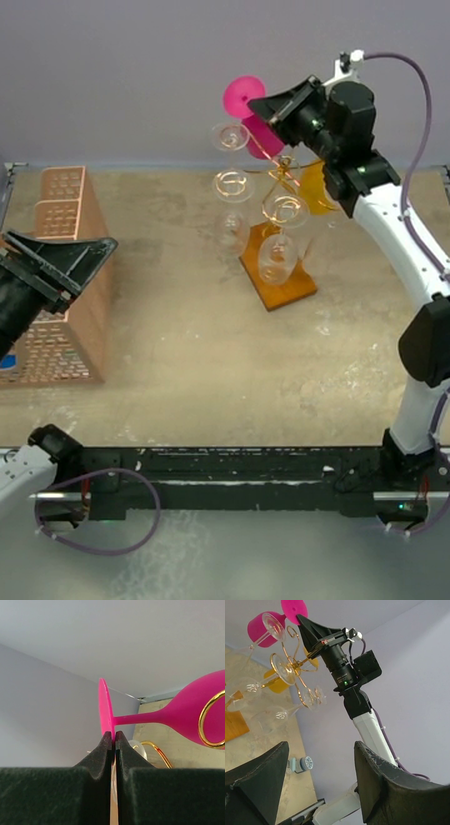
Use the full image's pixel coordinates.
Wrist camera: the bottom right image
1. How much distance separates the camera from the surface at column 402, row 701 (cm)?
Maybe 87.2 cm.
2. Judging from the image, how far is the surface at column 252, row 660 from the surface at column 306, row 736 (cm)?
47.4 cm
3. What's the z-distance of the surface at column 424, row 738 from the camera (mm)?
Its depth is about 820 mm.
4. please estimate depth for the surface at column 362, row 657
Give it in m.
I'd say 0.453 m.
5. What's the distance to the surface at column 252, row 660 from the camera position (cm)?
The surface at column 252, row 660 sits about 86.0 cm away.
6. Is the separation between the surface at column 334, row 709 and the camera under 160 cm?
yep
